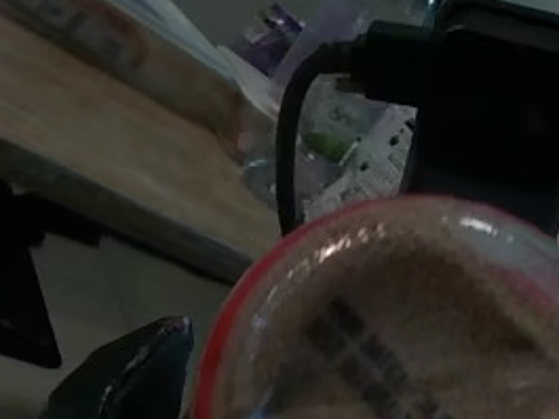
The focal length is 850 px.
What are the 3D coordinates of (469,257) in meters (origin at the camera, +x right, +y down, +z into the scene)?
(0.022, 0.005, 0.094)

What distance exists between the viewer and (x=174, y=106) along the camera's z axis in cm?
74.9

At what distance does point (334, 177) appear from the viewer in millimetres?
695

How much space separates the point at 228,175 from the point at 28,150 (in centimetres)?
26.6

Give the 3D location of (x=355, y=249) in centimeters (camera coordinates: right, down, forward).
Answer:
(0.9, 0.5, 9.7)

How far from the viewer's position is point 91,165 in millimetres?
501

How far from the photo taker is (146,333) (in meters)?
0.088

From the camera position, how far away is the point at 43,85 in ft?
1.855

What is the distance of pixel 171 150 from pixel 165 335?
564mm

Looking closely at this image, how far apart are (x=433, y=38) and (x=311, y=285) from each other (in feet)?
0.412

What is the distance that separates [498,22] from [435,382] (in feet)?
0.428

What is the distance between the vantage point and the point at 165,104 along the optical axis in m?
0.744

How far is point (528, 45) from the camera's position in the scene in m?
0.193

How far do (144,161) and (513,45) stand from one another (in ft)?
1.353

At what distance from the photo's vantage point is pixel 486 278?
0.304 ft

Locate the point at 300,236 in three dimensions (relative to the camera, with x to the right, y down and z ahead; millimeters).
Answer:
(3, 3, 101)

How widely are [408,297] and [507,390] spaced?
0.015m

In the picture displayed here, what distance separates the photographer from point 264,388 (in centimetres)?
9.3

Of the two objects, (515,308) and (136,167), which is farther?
(136,167)

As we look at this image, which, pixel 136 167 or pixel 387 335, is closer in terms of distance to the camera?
pixel 387 335
